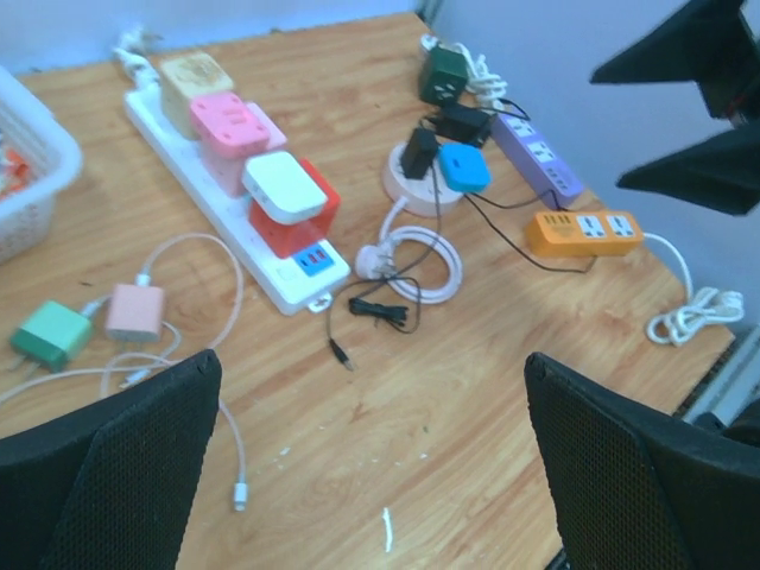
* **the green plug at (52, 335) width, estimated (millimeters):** 46
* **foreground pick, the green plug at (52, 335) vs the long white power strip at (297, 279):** green plug
